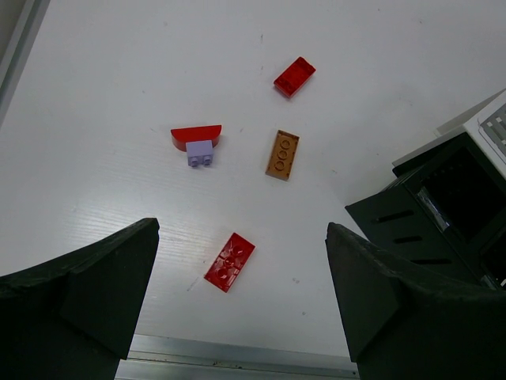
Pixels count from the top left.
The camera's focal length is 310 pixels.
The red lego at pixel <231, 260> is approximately 3.1 cm in width.
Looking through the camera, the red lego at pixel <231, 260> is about 36.8 cm away.
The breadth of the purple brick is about 3.0 cm.
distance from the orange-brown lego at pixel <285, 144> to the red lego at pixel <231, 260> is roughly 17.2 cm
